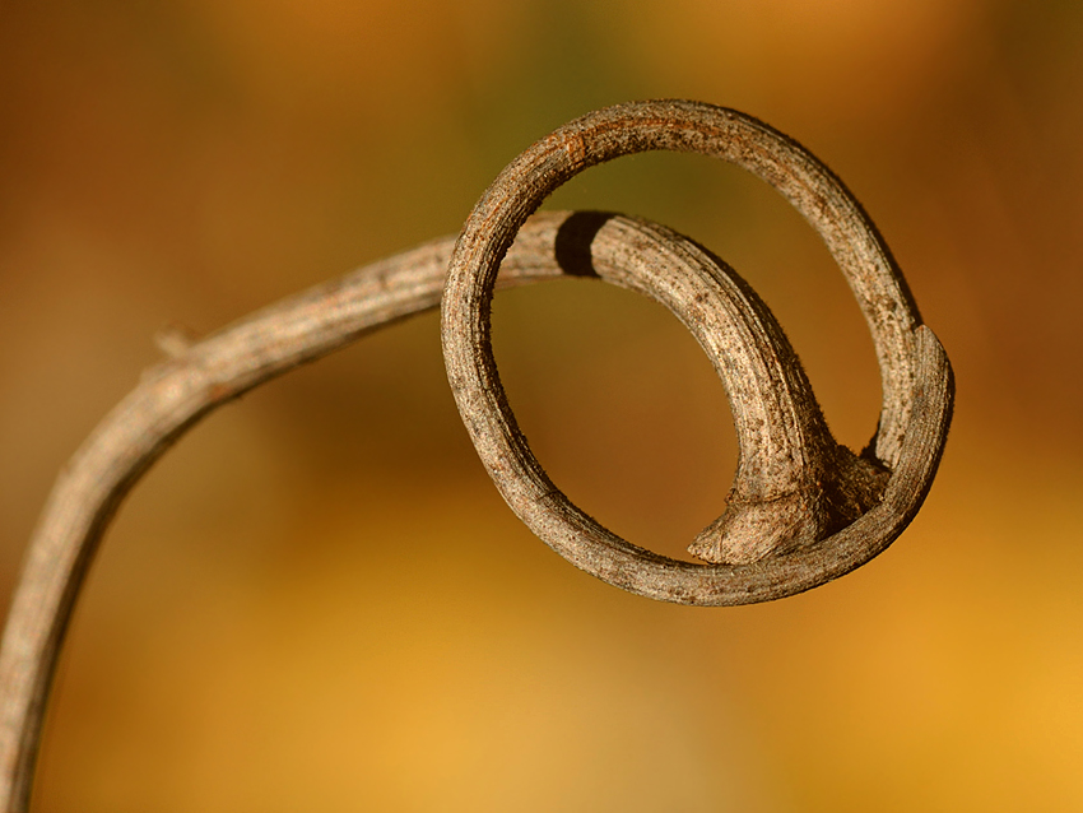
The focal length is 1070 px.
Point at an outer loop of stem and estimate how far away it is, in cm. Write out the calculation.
Location: (863, 273)
Opposite edges: (492, 185), (905, 525)
Span in pixels = √((905 - 492)² + (525 - 185)²) = 535 px
Actual span ≈ 2.6 cm
Distance from the camera = focal length × actual span / span in pixels = 1070 × 2.6 / 535 = 5.2 cm
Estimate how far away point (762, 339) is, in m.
0.05
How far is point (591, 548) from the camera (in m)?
0.05
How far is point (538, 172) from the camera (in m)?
0.05
